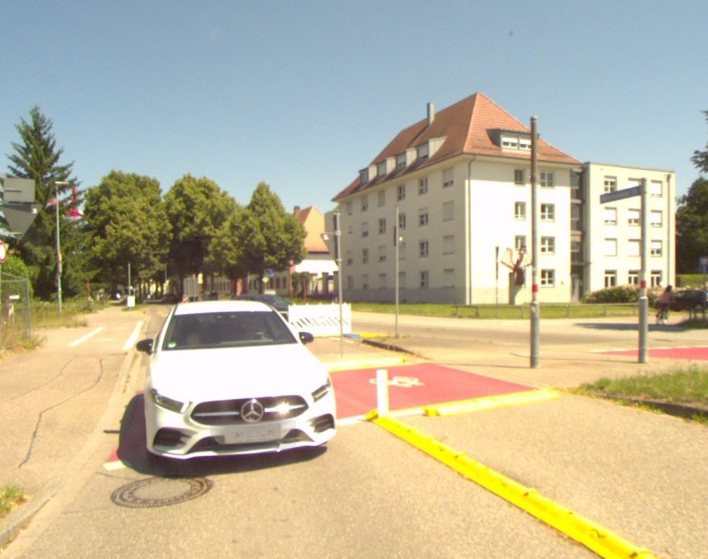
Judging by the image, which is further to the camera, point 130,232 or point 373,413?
point 130,232

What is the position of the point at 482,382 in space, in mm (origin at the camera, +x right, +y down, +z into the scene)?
(2195, 1785, 10117)

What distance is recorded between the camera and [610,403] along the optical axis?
305 inches

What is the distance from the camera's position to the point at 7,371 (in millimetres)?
11379

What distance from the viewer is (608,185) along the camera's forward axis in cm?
5171

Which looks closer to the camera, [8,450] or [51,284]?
[8,450]

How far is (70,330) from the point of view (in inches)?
1065

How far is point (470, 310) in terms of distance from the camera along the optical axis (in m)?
36.9

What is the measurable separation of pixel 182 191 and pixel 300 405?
249 feet

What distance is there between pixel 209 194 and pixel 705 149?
64.8 meters

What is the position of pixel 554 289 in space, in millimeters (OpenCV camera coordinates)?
(16461, 890, 49014)

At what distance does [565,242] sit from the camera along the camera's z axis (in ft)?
163

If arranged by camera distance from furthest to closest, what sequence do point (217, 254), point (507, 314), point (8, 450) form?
1. point (217, 254)
2. point (507, 314)
3. point (8, 450)

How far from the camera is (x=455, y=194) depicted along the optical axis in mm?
47181

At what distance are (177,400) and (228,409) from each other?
0.48 m

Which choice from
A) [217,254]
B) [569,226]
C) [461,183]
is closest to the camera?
[461,183]

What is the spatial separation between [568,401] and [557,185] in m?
44.6

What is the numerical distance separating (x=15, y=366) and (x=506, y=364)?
415 inches

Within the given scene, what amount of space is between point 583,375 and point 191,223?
71181 mm

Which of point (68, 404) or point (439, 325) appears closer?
point (68, 404)

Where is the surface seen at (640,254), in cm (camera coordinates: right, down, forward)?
(2535, -208, 5320)

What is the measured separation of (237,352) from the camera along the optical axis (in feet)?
23.3

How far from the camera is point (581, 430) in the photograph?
6.56 meters
